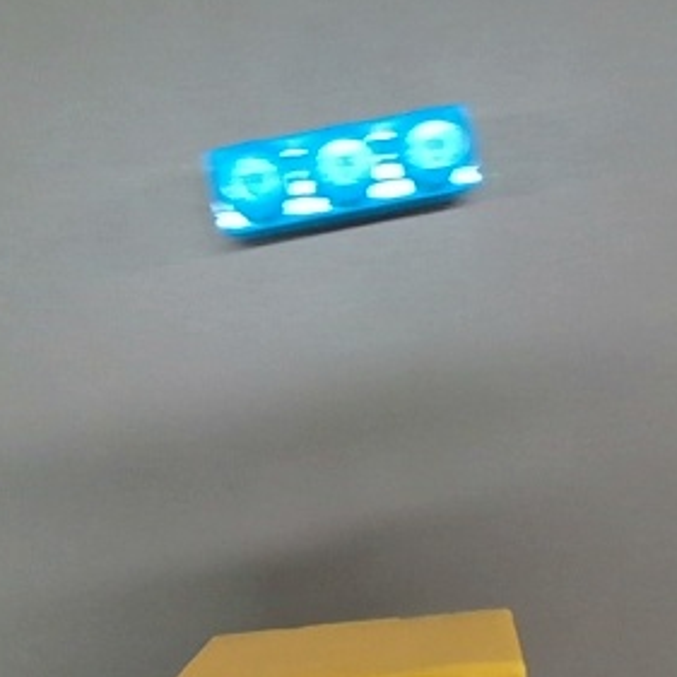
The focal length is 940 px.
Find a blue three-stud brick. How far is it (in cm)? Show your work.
Position in the image: (372, 167)
Edge pixels: (212, 198), (475, 148)
Apparent size = √((475 - 212)² + (198 - 148)²) = 268 px
True size ≈ 9.3 cm
Distance from the camera = focal length × true size / apparent size = 940 × 9.3 / 268 = 32.6 cm
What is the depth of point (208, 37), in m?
0.363
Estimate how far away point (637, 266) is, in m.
0.387
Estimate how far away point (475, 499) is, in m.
0.390
